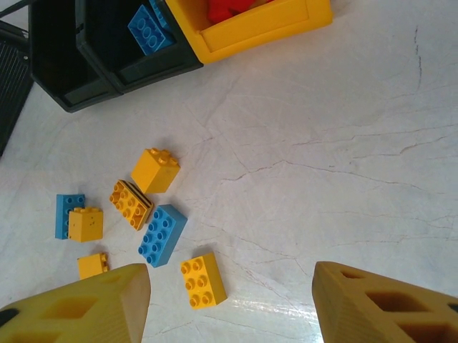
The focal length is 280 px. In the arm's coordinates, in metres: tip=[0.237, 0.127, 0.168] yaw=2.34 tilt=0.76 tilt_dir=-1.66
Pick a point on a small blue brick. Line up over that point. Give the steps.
Small blue brick: at (166, 226)
Going straight down, the gripper lands at: (332, 229)
Error right in the image ≈ -0.161 m
Error up in the image ≈ -0.004 m
Image right, in the arm's axes = (cos(yaw), sin(yaw)) = (cos(2.34), sin(2.34)) = (-0.696, 0.718)
Image up, in the arm's axes = (-sin(yaw), cos(yaw)) = (-0.718, -0.696)
Move = error right × image right + error up × image up = -0.161 × (-0.696, 0.718) + (-0.004) × (-0.718, -0.696) = (0.115, -0.113) m
Goal = tip + move = (0.237, 0.127) + (0.115, -0.113) = (0.352, 0.014) m
Distance to move = √(0.115² + (-0.113)²) = 0.161 m
Lined up before moving (within 0.02 m)? 0.161 ≥ 0.02, so no
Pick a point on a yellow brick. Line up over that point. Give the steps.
Yellow brick: at (156, 169)
Going straight down, the gripper lands at: (332, 229)
Error right in the image ≈ -0.167 m
Error up in the image ≈ 0.056 m
Image right, in the arm's axes = (cos(yaw), sin(yaw)) = (cos(2.34), sin(2.34)) = (-0.696, 0.718)
Image up, in the arm's axes = (-sin(yaw), cos(yaw)) = (-0.718, -0.696)
Move = error right × image right + error up × image up = -0.167 × (-0.696, 0.718) + 0.056 × (-0.718, -0.696) = (0.076, -0.159) m
Goal = tip + move = (0.237, 0.127) + (0.076, -0.159) = (0.313, -0.032) m
Distance to move = √(0.076² + (-0.159)²) = 0.176 m
Lined up before moving (within 0.02 m)? 0.176 ≥ 0.02, so no
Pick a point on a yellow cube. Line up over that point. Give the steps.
Yellow cube: at (84, 221)
Going straight down, the gripper lands at: (332, 229)
Error right in the image ≈ -0.308 m
Error up in the image ≈ -0.004 m
Image right, in the arm's axes = (cos(yaw), sin(yaw)) = (cos(2.34), sin(2.34)) = (-0.696, 0.718)
Image up, in the arm's axes = (-sin(yaw), cos(yaw)) = (-0.718, -0.696)
Move = error right × image right + error up × image up = -0.308 × (-0.696, 0.718) + (-0.004) × (-0.718, -0.696) = (0.217, -0.218) m
Goal = tip + move = (0.237, 0.127) + (0.217, -0.218) = (0.454, -0.091) m
Distance to move = √(0.217² + (-0.218)²) = 0.308 m
Lined up before moving (within 0.02 m)? 0.308 ≥ 0.02, so no
